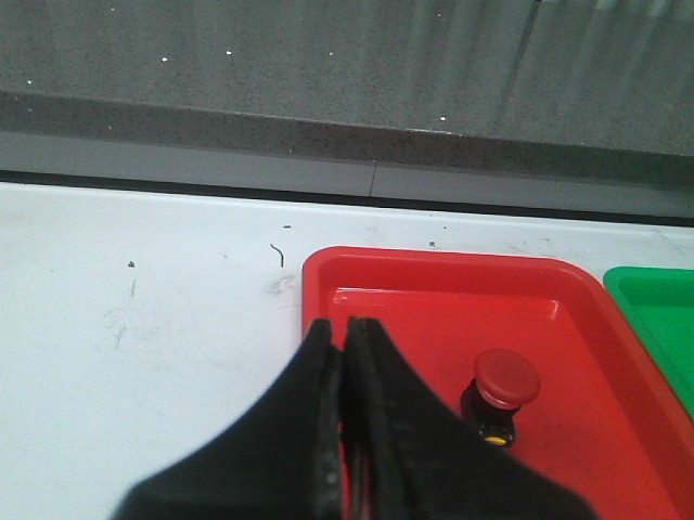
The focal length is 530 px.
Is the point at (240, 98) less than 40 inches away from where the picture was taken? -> Yes
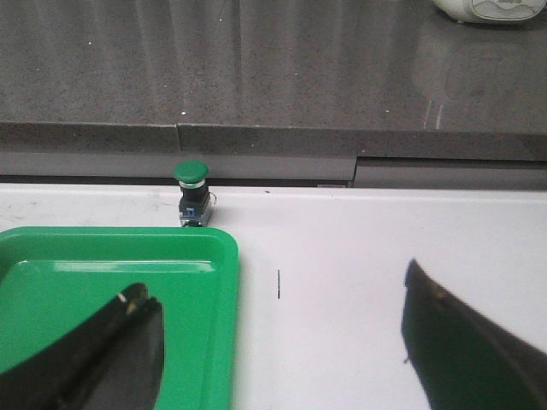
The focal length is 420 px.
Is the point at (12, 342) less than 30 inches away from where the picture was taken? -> Yes
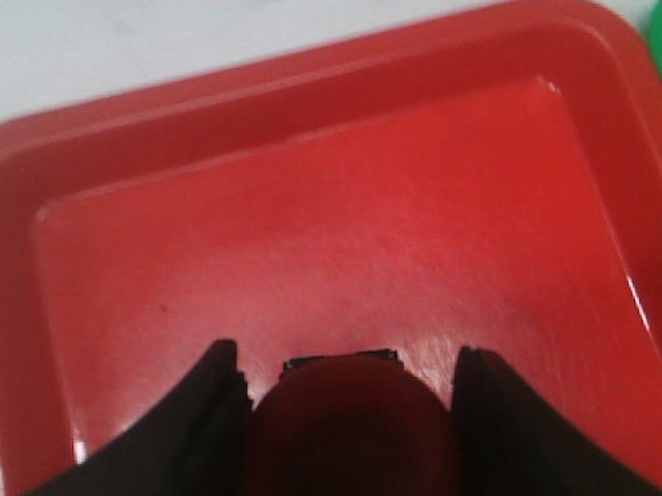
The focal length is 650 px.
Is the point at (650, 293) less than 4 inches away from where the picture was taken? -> No
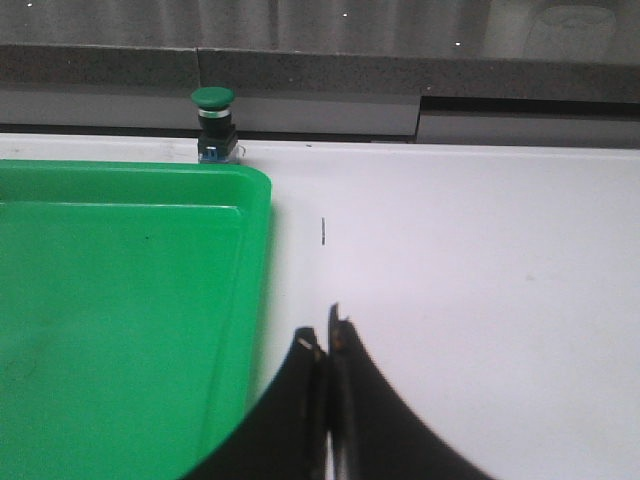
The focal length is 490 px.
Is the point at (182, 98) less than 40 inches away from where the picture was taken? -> Yes
